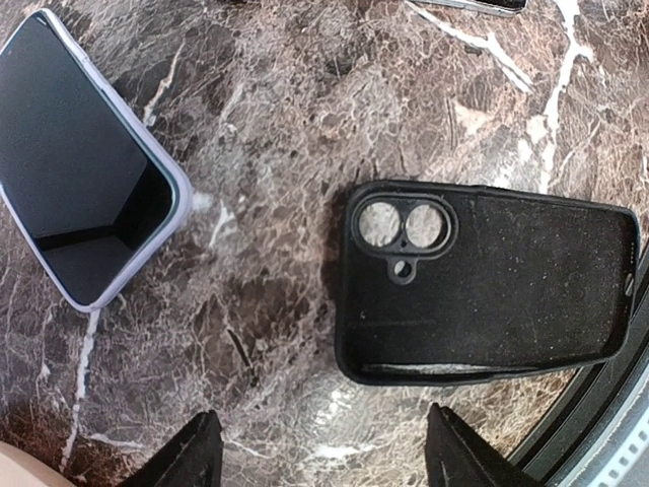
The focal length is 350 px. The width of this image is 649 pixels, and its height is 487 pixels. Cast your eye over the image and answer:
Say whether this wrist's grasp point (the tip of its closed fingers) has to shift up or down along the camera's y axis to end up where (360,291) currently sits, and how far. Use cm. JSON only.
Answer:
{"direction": "up", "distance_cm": 3.7}

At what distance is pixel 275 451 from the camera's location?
0.449 ft

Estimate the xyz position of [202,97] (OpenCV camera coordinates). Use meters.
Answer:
(-0.046, -0.059, 0.127)

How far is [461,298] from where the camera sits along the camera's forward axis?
0.130 meters

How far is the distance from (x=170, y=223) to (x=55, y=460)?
0.173 metres

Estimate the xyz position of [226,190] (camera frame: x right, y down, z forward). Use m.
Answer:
(-0.034, -0.021, 0.129)

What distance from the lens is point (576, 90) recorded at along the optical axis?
125 mm

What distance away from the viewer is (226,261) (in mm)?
131

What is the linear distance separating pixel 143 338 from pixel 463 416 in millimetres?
146

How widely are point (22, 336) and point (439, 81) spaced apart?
23.6cm

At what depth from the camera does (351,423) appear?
13.6 cm

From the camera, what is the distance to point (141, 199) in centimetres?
11.7

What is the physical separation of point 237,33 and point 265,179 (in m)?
0.065

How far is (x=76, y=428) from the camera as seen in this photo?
137 mm

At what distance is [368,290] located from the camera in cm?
12.9

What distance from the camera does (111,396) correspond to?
136mm

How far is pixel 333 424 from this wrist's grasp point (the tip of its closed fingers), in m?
0.049

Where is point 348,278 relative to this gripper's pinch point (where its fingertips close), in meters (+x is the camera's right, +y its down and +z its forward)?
(0.010, -0.041, 0.037)

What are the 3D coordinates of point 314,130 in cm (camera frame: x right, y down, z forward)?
(0.0, -4.3, 12.8)

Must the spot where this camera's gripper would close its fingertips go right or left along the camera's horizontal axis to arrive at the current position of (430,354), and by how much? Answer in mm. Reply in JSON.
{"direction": "right", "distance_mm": 43}

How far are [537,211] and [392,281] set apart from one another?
2.81 inches
